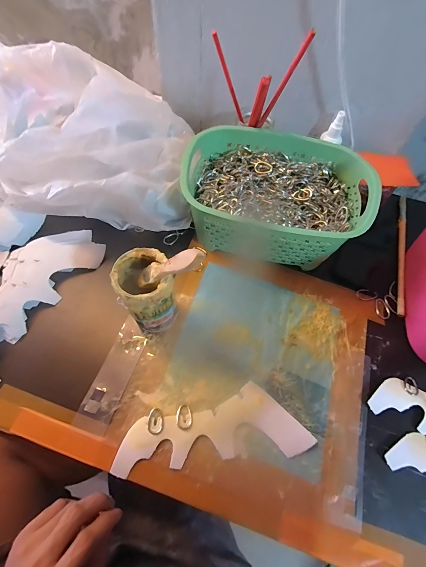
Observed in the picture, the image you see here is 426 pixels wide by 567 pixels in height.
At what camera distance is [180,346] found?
40.0 centimetres

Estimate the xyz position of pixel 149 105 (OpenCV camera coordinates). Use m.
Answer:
(-0.101, -0.285, 0.444)

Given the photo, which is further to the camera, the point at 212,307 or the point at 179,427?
the point at 212,307

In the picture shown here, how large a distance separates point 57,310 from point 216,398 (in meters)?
0.27

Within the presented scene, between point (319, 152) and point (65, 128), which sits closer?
point (65, 128)

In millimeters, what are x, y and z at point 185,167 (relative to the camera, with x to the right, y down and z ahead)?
(-38, -163, 390)

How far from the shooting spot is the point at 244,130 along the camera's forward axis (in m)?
0.46

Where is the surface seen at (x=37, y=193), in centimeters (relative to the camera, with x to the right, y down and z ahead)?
(-24.2, -12.4, 38.5)

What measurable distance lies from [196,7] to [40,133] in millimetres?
305

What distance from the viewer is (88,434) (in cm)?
34.0

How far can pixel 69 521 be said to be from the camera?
26.4cm

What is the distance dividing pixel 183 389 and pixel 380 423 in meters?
0.26

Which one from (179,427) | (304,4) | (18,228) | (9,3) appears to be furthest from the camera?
(9,3)

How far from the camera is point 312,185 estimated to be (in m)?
0.46

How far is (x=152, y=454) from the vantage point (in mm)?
334

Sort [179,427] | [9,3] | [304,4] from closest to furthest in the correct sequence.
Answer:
[179,427] < [304,4] < [9,3]

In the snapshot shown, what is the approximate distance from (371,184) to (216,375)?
1.132ft

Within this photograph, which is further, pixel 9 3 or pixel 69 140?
pixel 9 3

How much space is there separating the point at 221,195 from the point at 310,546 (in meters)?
0.45

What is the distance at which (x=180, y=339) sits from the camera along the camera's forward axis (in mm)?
404

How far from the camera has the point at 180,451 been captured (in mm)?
336

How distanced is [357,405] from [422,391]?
0.311 ft

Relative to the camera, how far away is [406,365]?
1.312 feet
